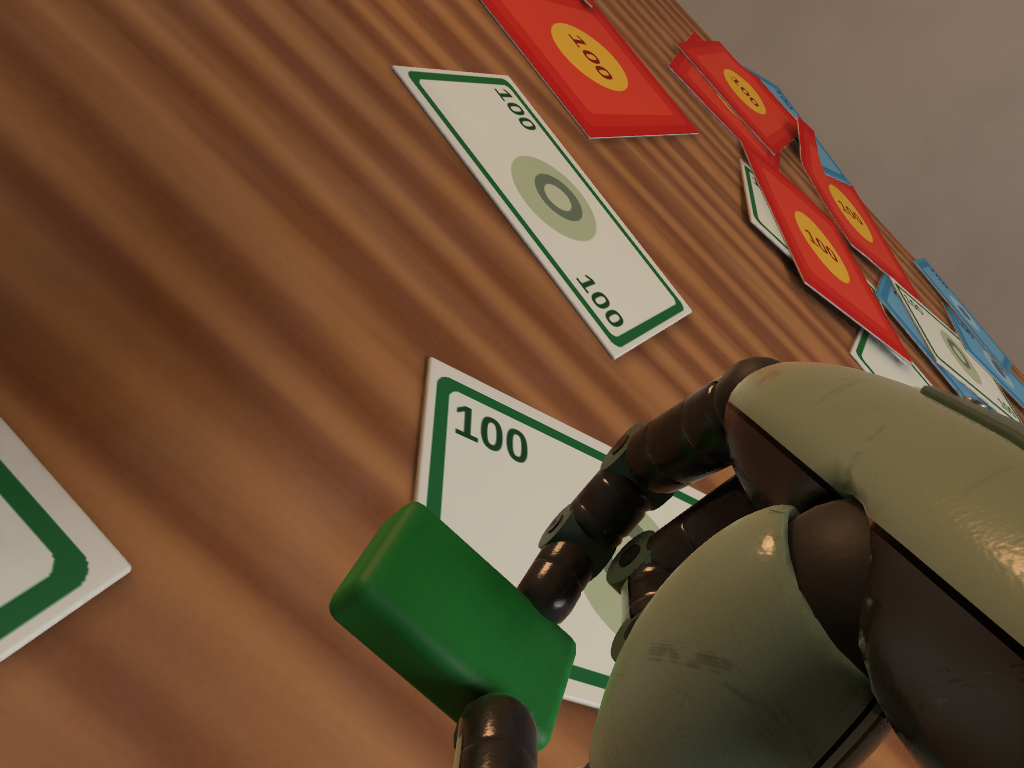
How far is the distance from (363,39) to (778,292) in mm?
420

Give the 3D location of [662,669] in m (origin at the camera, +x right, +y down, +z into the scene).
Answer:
(0.016, 0.029, 0.077)

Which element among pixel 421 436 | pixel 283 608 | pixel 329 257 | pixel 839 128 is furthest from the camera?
pixel 839 128

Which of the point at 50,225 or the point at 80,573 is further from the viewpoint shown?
the point at 50,225

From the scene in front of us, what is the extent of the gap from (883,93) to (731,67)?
732 millimetres

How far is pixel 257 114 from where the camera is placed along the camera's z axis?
34.3 cm

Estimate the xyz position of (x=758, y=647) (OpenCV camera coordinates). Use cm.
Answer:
(2.4, 2.5, 7.1)

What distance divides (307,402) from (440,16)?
0.38 metres

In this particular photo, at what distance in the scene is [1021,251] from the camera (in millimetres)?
1681

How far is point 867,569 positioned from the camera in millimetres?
70

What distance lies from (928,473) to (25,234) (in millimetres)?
260

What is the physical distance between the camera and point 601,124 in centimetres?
61.5

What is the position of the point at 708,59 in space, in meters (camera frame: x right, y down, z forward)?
(0.266, -0.440, 1.012)

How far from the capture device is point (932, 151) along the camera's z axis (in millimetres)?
1635

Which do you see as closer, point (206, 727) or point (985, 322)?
point (206, 727)

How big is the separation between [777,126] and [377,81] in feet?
2.61

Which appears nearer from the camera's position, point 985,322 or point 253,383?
point 253,383

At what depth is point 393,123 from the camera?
41.4 centimetres

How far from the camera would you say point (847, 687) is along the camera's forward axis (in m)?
0.07

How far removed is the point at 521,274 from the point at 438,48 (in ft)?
0.65

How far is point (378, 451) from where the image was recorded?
27.8cm

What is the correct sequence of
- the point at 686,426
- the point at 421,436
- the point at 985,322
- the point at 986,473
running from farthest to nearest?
the point at 985,322, the point at 421,436, the point at 686,426, the point at 986,473

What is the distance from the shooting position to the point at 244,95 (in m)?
0.34
